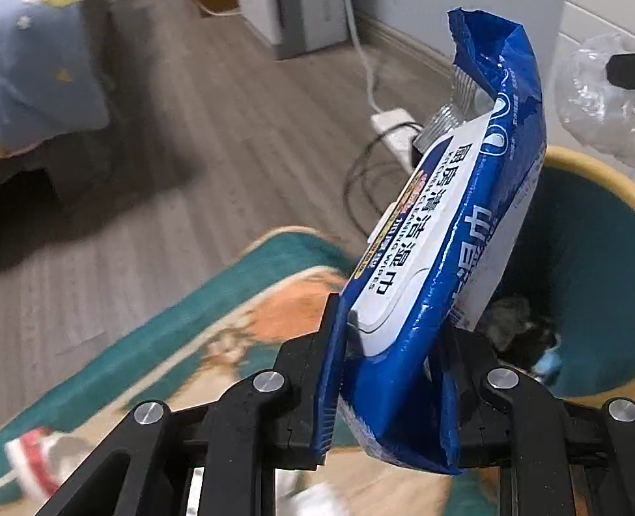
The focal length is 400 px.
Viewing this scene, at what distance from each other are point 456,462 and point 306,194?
0.663 meters

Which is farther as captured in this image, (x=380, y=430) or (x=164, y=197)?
(x=164, y=197)

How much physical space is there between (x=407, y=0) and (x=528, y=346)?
2.768 ft

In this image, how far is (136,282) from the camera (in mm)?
646

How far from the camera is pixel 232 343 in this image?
0.924 ft

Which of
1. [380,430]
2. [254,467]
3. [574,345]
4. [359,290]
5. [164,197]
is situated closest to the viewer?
[254,467]

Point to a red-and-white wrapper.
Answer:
(33, 453)

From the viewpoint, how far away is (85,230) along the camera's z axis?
737 mm

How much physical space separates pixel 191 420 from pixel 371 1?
1169 millimetres

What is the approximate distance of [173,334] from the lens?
0.287 meters

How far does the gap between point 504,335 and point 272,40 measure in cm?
97.8

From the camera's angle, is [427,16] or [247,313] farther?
[427,16]

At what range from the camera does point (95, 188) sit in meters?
0.816

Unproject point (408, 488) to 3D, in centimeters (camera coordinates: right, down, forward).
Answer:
(4.8, 14.3, 21.1)

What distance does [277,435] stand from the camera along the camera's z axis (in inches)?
2.81

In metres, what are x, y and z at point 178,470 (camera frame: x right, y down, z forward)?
(-0.028, 0.041, 0.067)

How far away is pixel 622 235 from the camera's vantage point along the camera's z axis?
11.95 inches

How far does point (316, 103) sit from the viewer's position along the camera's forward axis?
0.881 meters
